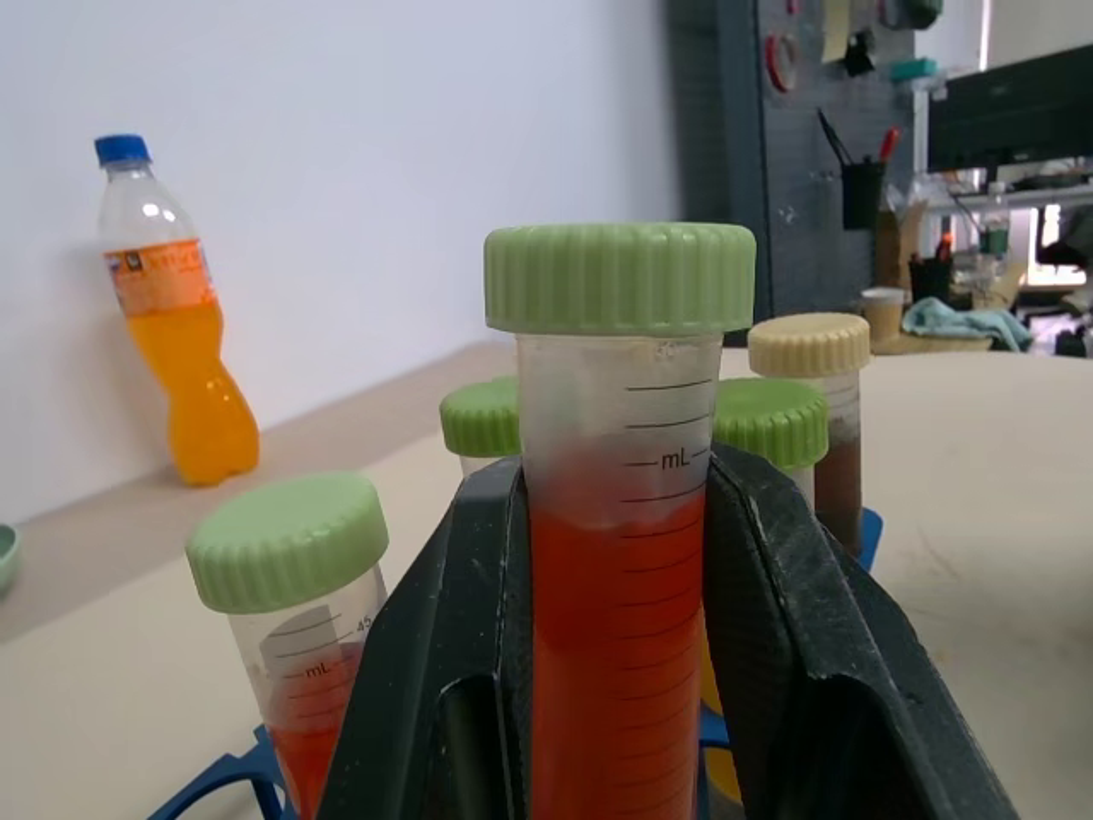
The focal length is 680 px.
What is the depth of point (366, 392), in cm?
67.6
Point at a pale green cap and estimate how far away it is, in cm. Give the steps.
Location: (294, 538)
Endpoints: (191, 570), (383, 516)
Size in pixels = √((383 - 191)² + (570 - 516)²) = 199 px
Physical size ≈ 3.4 cm
Depth = focal length × physical size / size in pixels = 680 × 3.4 / 199 = 11.6 cm
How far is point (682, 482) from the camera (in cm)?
8.2
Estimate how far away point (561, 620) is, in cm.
8.9
